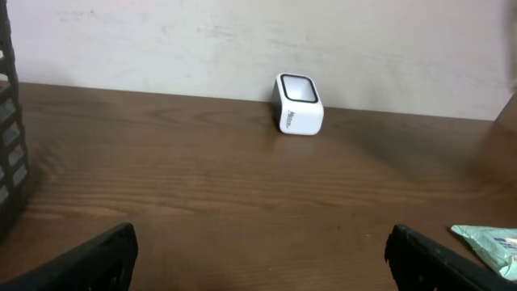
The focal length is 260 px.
Is the crinkled snack packet to the gripper's left or to its right?

right

From the tips of the fingers, how far forward along the approach axis is the crinkled snack packet? Give it in cm.

18.0 centimetres

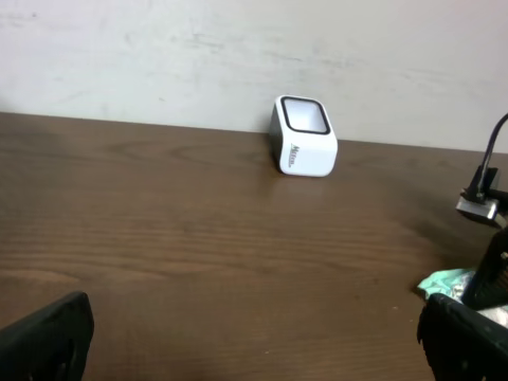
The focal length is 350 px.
Is the teal packet to the gripper's left or to its right?

right

From the tips of the fingers, how far forward along the approach axis is the teal packet? Give it in cm.

21.0 centimetres

